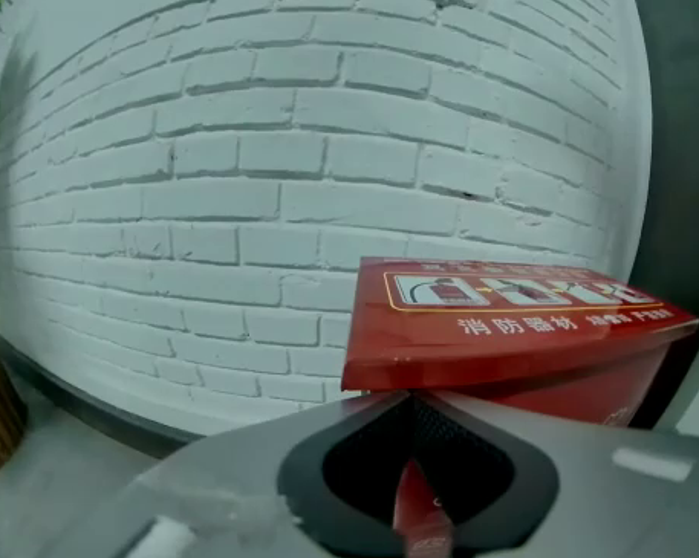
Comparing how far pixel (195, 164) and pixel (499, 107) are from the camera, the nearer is pixel (499, 107).
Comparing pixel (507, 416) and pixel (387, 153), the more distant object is pixel (387, 153).
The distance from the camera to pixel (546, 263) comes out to 30.5 cm.
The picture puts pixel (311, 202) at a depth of 30.5 cm.
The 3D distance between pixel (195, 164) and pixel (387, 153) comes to 27.6 cm.
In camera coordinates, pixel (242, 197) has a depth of 30.8 cm.
